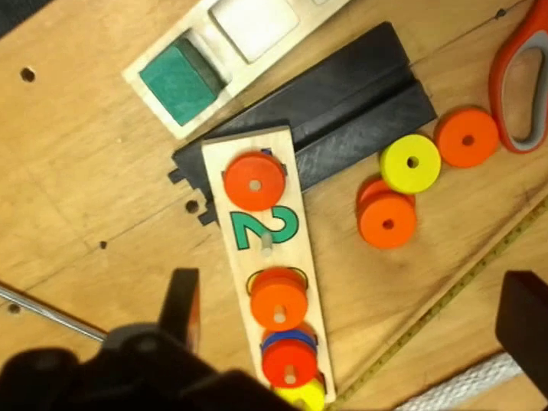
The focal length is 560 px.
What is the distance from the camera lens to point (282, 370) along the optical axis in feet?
1.190

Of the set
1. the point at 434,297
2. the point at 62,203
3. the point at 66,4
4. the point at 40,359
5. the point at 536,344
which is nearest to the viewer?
the point at 40,359

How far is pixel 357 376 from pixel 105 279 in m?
0.199

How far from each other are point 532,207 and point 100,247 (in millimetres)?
291

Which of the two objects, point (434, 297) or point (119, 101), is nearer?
point (119, 101)

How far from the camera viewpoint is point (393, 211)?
0.353 meters

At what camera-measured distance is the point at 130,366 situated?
107mm

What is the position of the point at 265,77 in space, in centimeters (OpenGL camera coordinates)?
(-0.5, 7.8, -34.4)

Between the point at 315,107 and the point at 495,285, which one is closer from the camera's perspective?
the point at 315,107

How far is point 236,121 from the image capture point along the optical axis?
34.0 cm

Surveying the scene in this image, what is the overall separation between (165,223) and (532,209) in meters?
0.241

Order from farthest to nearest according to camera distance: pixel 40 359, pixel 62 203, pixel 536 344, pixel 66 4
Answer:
pixel 62 203 > pixel 66 4 > pixel 536 344 > pixel 40 359

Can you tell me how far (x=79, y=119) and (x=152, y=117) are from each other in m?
0.047

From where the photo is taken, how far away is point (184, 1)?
32.8 cm

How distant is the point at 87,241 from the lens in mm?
384

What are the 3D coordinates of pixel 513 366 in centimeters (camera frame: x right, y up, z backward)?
(16.9, -11.4, -40.5)

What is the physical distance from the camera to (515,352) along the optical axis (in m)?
0.155

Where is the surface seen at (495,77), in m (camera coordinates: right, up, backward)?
(0.129, 0.075, -0.337)

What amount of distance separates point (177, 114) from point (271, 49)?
0.068m

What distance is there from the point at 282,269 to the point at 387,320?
0.098 meters

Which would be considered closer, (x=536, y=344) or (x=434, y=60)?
(x=536, y=344)

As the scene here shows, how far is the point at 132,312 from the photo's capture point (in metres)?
0.405

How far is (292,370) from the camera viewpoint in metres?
0.357
